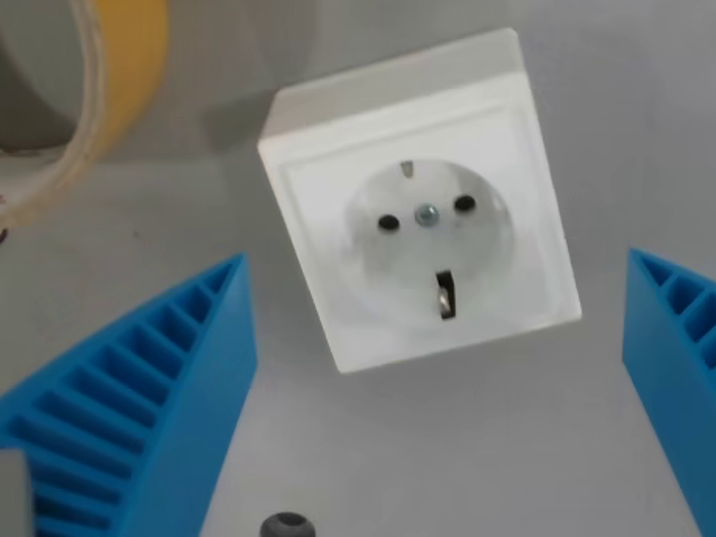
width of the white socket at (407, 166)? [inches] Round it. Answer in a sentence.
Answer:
The estimated width of the white socket at (407, 166) is 2 inches.
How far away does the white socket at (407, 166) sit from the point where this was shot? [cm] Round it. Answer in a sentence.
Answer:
The white socket at (407, 166) sits 21 centimeters from the camera.
